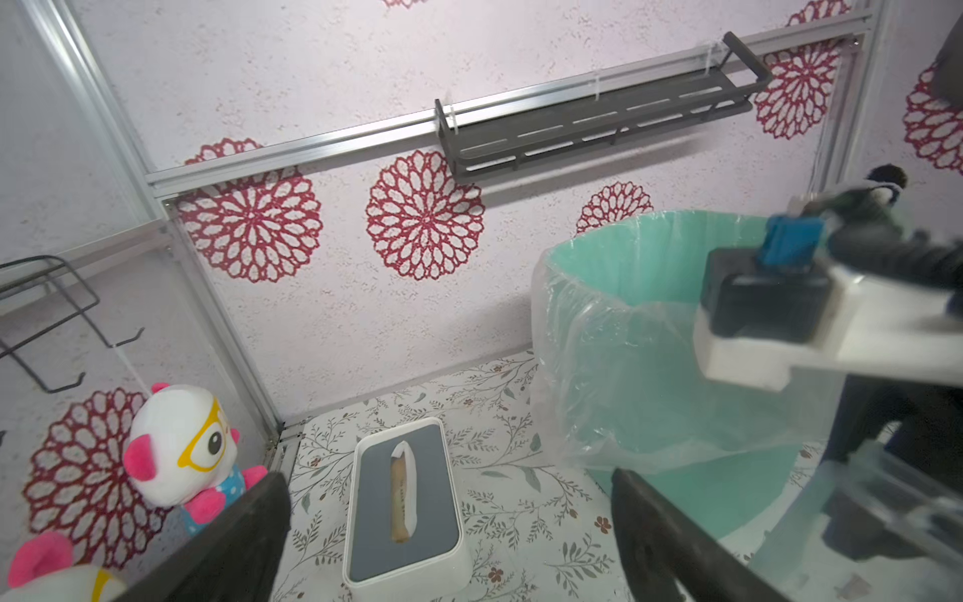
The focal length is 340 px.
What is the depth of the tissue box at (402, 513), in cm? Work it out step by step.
True size ~ 12.3 cm
Endpoints: (347, 525), (457, 502)
Apparent size = sqrt((457 - 347)**2 + (525 - 502)**2) = 112 px
Distance from the camera = focal length * true size / apparent size = 340 * 12.3 / 112 = 37.3 cm
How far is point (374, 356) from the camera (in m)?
0.64
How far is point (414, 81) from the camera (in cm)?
49.8
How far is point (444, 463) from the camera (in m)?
0.41
